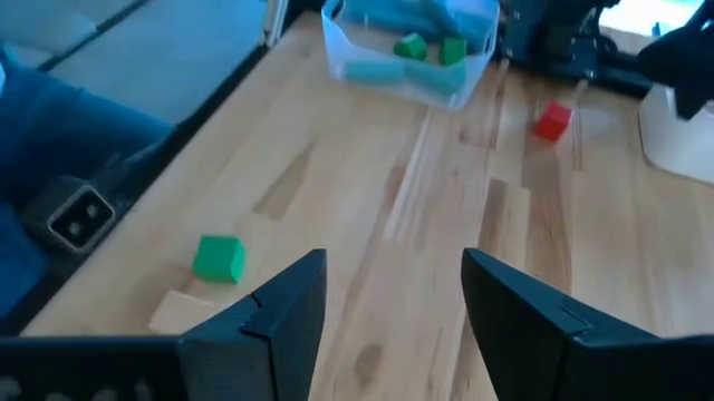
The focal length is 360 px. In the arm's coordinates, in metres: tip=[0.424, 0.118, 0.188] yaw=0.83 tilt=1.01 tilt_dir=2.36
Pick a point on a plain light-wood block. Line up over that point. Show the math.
Plain light-wood block: pixel (184, 311)
Where the gripper would land: (359, 386)
Error right in the picture ≈ -0.128 m
Error up in the picture ≈ 0.041 m
Picture right, in the arm's axes = (cos(yaw), sin(yaw)) = (cos(0.83), sin(0.83)) = (0.675, 0.738)
Picture up, in the arm's axes = (-sin(yaw), cos(yaw)) = (-0.738, 0.675)
Move = error right × picture right + error up × picture up = -0.128 × (0.675, 0.738) + 0.041 × (-0.738, 0.675) = (-0.117, -0.067) m
Goal = tip + move = (0.424, 0.118) + (-0.117, -0.067) = (0.307, 0.051) m
Length of the move = √((-0.117)² + (-0.067)²) = 0.135 m
Lined up already (within 0.02 m)? 0.135 ≥ 0.02, so no
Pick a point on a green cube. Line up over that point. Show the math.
Green cube: pixel (219, 261)
Where the gripper would land: (359, 386)
Error right in the picture ≈ -0.113 m
Error up in the picture ≈ 0.081 m
Picture right, in the arm's axes = (cos(yaw), sin(yaw)) = (cos(0.83), sin(0.83)) = (0.675, 0.738)
Picture up, in the arm's axes = (-sin(yaw), cos(yaw)) = (-0.738, 0.675)
Move = error right × picture right + error up × picture up = -0.113 × (0.675, 0.738) + 0.081 × (-0.738, 0.675) = (-0.136, -0.029) m
Goal = tip + move = (0.424, 0.118) + (-0.136, -0.029) = (0.288, 0.089) m
Length of the move = √((-0.136)² + (-0.029)²) = 0.139 m
Lined up already (within 0.02 m)? 0.139 ≥ 0.02, so no
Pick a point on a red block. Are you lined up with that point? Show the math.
Red block: pixel (551, 126)
Where the gripper would land: (359, 386)
Error right in the picture ≈ 0.217 m
Error up in the picture ≈ 0.273 m
Picture right, in the arm's axes = (cos(yaw), sin(yaw)) = (cos(0.83), sin(0.83)) = (0.675, 0.738)
Picture up, in the arm's axes = (-sin(yaw), cos(yaw)) = (-0.738, 0.675)
Move = error right × picture right + error up × picture up = 0.217 × (0.675, 0.738) + 0.273 × (-0.738, 0.675) = (-0.055, 0.344) m
Goal = tip + move = (0.424, 0.118) + (-0.055, 0.344) = (0.369, 0.462) m
Length of the move = √((-0.055)² + 0.344²) = 0.348 m
Lined up (within 0.02 m)? 0.348 ≥ 0.02, so no
